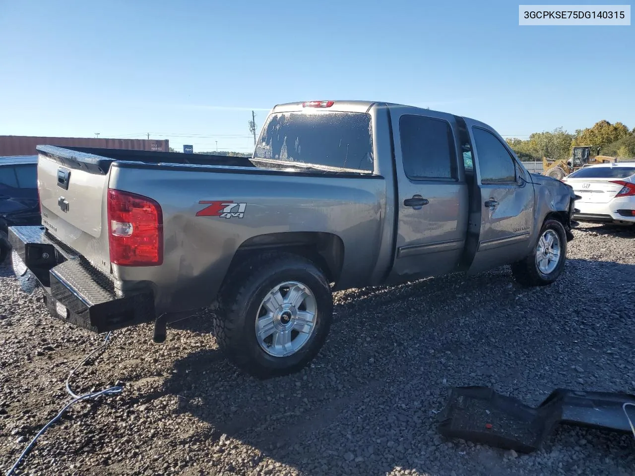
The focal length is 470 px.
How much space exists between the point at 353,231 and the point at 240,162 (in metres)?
2.16

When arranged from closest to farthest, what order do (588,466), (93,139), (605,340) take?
(588,466) → (605,340) → (93,139)

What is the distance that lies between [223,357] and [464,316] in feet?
8.04

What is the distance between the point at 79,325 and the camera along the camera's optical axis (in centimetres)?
282

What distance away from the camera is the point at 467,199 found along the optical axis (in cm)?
455

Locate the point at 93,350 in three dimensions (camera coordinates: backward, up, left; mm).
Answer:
(-3877, -934, 1858)

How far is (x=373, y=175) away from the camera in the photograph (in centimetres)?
375

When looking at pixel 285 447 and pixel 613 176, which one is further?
pixel 613 176

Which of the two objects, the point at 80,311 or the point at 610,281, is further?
the point at 610,281

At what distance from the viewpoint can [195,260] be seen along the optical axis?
291 cm

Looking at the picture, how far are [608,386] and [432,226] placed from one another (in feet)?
5.84

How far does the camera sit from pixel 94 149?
4.52m

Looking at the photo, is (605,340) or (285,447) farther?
(605,340)

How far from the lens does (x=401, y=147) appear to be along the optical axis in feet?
13.0

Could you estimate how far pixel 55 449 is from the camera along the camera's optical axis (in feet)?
8.63

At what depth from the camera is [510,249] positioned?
5.11 m

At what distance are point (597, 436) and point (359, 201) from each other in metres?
2.12

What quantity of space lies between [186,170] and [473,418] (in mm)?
2274

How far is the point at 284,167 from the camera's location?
456 centimetres

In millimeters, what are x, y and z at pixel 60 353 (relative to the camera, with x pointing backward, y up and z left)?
(-3846, -951, 2112)

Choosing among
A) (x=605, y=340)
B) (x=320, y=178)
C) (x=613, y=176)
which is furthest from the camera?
(x=613, y=176)

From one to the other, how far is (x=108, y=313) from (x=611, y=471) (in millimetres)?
2846

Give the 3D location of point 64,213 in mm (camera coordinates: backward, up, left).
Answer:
(-3443, 181, 1862)
